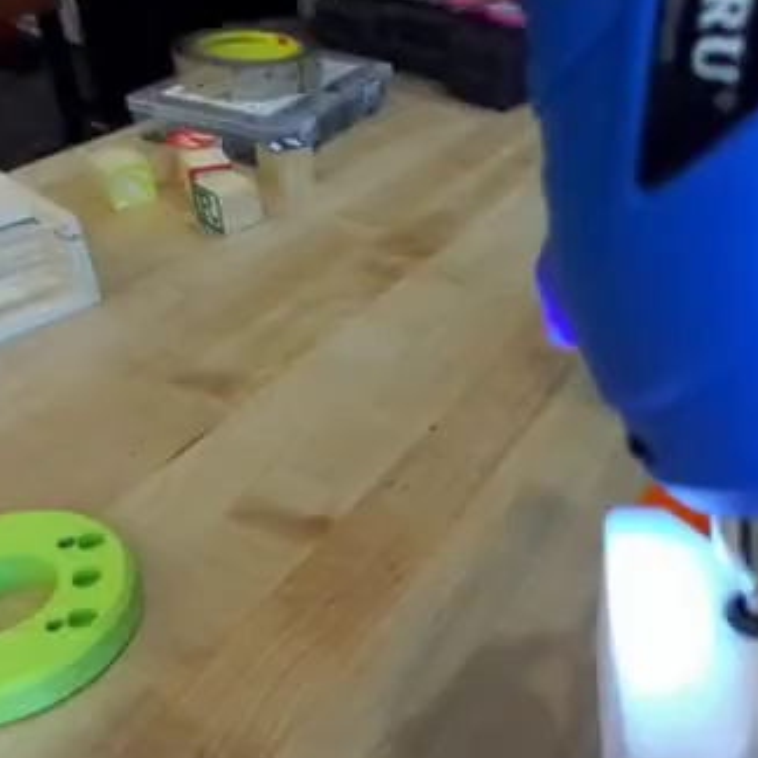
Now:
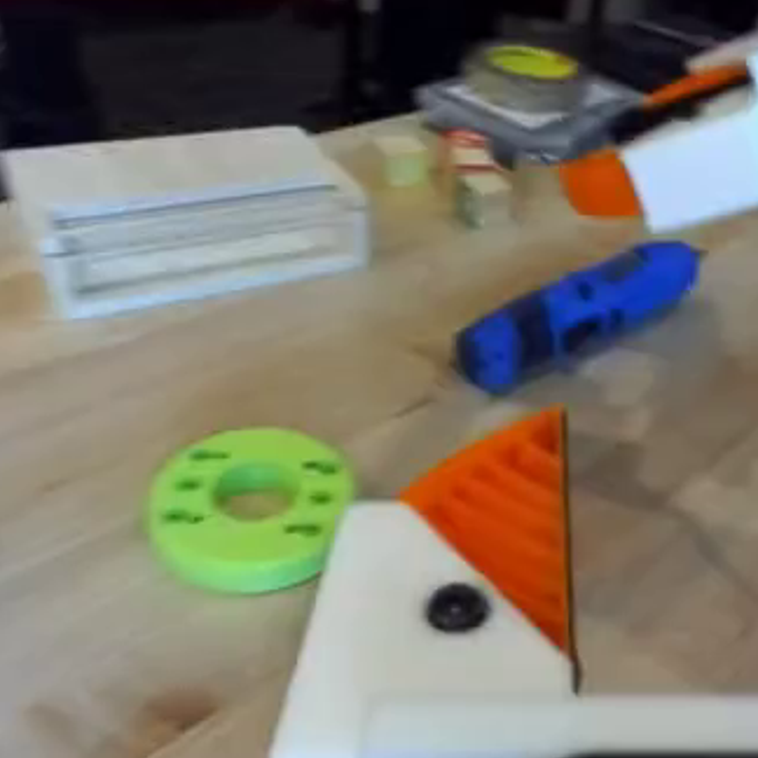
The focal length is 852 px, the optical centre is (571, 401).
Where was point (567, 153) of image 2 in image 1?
[310, 135]
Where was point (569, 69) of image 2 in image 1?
[296, 47]
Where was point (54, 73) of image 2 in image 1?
out of view
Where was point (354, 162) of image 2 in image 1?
[65, 190]
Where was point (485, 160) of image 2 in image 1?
[219, 159]
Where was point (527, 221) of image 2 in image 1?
[282, 214]
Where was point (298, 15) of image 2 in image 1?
out of view
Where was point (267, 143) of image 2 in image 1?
out of view
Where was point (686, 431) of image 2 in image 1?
[503, 395]
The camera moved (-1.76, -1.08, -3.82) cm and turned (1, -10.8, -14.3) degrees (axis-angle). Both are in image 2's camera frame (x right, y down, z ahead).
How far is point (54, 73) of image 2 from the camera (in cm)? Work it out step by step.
Match in image 1: out of view, so can't triangulate
Estimated depth ≈ 135.1 cm
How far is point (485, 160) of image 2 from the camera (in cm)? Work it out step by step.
Match in image 1: (219, 159)
Lens distortion: small
Without the rotation = (219, 159) rotated by (-1, 10.8, 14.3) degrees = (459, 131)
Shift in y = 131 - 160 = -29 px
Pixels from centre = 131 - 401 = -270 px
Depth = (focal length × move down - pixels from centre × move ahead) / shift = (852 × (-1.08) - (-270) × (-3.82)) / (-29) = (-920.16 - 1031.4) / (-29) = -1951.56 / (-29) = 67.3 cm
